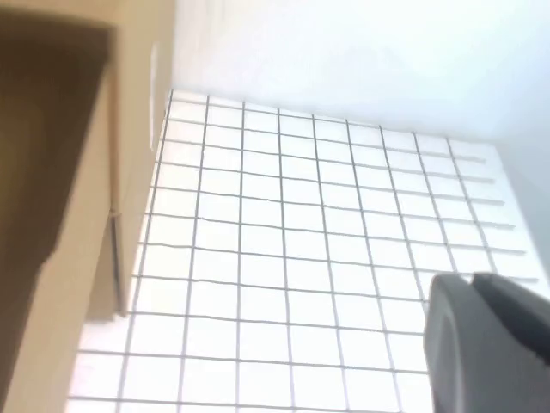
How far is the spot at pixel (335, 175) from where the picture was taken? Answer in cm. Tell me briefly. Somewhere near 64.6 cm.
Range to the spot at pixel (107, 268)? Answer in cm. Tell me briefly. The spot at pixel (107, 268) sits about 40.8 cm away.
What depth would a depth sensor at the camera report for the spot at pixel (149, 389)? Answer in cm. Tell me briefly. Looks like 43.3 cm.
